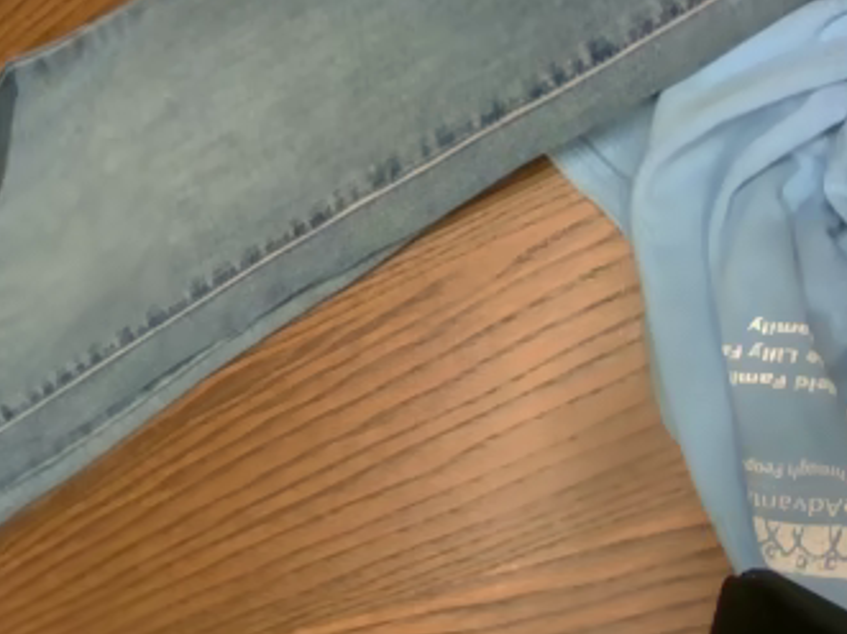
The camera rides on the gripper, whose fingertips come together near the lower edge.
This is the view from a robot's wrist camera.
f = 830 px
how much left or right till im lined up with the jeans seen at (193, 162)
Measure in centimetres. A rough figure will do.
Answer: Left 7cm.
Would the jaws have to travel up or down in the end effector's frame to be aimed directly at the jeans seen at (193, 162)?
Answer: Down.
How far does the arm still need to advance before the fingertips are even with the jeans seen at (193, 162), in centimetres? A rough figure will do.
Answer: Approximately 32cm.
